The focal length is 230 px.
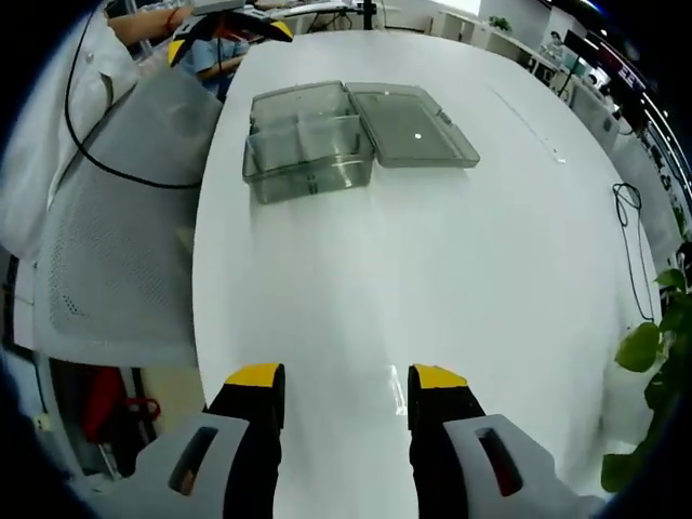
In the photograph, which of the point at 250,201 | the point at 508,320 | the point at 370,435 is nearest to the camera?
the point at 370,435

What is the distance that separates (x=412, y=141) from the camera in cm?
21.1

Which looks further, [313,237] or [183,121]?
[183,121]

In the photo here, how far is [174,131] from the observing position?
0.20m

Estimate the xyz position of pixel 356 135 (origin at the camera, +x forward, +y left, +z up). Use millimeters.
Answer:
(204, -10, 130)

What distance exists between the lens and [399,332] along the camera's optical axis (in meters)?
0.17

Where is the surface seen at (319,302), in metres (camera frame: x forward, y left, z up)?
(0.177, 0.021, -0.029)

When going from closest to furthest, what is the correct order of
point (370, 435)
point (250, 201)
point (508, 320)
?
point (370, 435), point (508, 320), point (250, 201)

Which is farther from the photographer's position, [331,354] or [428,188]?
[428,188]

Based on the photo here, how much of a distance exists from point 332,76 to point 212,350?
1.465 feet

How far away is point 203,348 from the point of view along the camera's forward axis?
0.530 feet

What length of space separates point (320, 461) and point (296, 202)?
0.755ft

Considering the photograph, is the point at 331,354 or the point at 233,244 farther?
the point at 233,244

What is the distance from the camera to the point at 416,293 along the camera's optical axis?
17.8 cm

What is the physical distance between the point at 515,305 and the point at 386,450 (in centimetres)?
17.1

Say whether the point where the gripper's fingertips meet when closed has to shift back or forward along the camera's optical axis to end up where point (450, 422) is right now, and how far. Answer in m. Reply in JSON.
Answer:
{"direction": "back", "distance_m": 0.069}

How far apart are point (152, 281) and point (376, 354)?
0.665 feet

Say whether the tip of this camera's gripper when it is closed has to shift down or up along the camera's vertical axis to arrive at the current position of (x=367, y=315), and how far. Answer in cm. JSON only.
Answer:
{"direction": "up", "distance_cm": 2.3}

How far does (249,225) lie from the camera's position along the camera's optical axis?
0.659ft

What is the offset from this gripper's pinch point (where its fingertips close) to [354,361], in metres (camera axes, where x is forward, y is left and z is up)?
(0.035, -0.002, -0.011)

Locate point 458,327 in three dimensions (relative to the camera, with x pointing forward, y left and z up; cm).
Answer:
(16.7, -9.2, -5.1)

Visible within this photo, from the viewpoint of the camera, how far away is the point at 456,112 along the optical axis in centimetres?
27.0

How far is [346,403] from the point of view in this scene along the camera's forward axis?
14.9 centimetres

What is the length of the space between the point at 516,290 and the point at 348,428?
0.19 metres

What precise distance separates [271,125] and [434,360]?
292 millimetres

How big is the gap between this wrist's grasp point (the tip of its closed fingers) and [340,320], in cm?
5.1

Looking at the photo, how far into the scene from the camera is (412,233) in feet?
0.64
